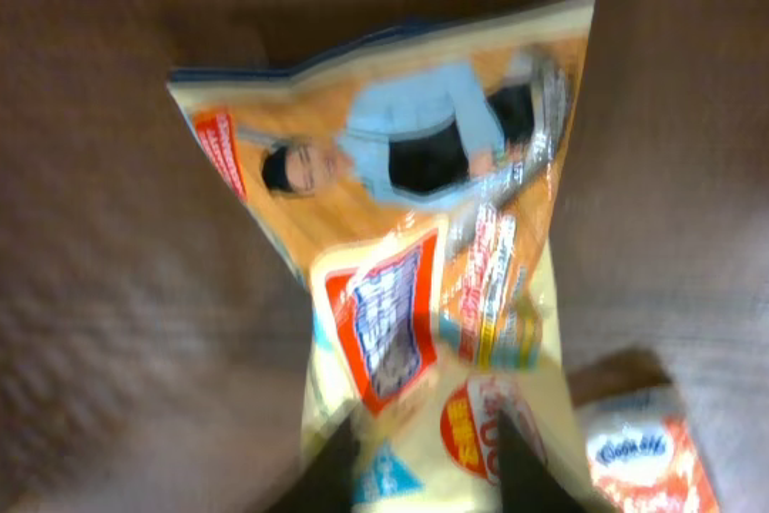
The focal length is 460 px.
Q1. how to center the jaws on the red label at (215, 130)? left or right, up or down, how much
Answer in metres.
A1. Go 0.068 meters left and 0.044 meters up.

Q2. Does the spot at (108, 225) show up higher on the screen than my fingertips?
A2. Yes.

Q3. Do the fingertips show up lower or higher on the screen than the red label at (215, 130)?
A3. In the frame, the fingertips appear lower than the red label at (215, 130).

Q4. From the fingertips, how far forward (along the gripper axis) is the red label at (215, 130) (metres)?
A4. Still 0.079 meters.

